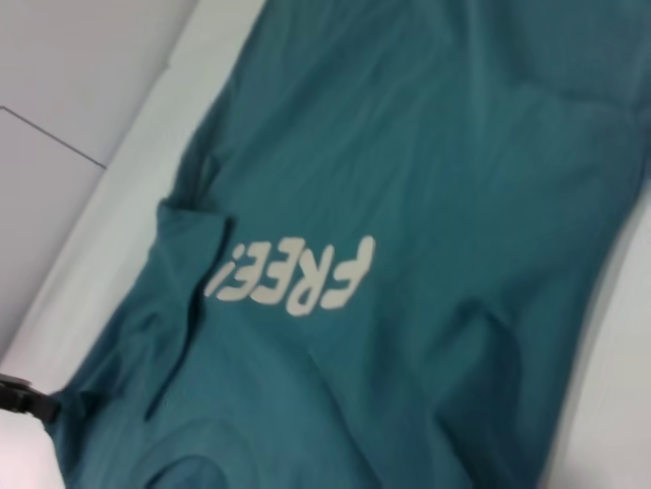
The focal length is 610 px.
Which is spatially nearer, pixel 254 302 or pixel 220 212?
pixel 254 302

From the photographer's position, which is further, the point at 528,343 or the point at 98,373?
the point at 98,373

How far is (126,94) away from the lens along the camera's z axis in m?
0.962

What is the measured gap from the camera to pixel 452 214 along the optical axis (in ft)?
1.099

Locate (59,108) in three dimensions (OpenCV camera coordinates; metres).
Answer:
(-0.392, -0.201, 0.899)

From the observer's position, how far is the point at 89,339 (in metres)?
0.648

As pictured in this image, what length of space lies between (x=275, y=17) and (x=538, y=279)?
0.528m

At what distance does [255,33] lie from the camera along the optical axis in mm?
720

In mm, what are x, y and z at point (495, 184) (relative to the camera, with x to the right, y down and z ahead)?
(86, -33, 321)

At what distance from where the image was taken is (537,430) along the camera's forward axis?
0.250 meters

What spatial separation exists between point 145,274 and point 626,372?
44.1 centimetres

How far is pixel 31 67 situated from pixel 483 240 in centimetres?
79.0

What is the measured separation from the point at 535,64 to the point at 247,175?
0.913 ft

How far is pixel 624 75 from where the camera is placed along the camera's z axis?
0.972 feet

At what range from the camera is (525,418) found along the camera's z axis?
0.255 meters

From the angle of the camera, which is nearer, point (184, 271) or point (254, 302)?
point (254, 302)

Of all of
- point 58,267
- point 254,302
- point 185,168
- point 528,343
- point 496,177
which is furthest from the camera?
point 58,267

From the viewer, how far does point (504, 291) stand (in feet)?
0.938

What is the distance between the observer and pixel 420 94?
41.5 centimetres

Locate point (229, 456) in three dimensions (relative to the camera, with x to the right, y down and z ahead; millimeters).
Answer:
(-62, 127, 377)

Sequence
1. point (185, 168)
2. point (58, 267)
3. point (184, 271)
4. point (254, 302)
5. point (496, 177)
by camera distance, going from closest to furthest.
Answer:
1. point (496, 177)
2. point (254, 302)
3. point (184, 271)
4. point (185, 168)
5. point (58, 267)

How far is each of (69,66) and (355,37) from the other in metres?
0.557

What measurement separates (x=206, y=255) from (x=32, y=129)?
508 mm
